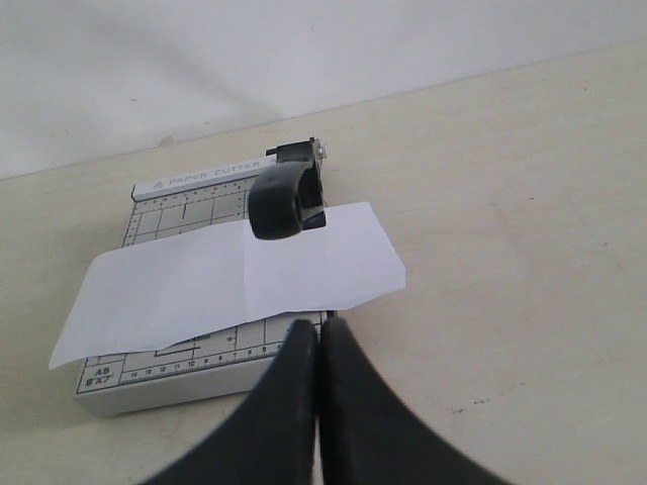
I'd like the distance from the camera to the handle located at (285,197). approx. 0.176 m
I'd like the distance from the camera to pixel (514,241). approx. 0.401 m
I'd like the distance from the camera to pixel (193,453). approx. 0.067 m
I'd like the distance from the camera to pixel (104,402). approx. 0.346 m
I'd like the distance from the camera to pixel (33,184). approx. 0.633 m
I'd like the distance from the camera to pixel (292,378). approx. 0.089 m
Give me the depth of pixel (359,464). approx. 0.064 m
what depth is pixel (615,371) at approx. 0.311 m
